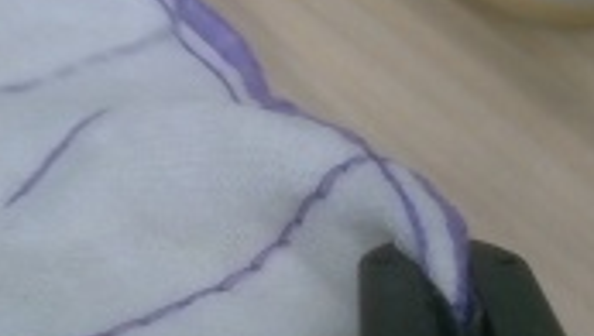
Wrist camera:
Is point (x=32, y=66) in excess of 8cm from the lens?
yes
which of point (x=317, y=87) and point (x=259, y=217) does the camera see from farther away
point (x=317, y=87)
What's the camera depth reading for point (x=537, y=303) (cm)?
9cm
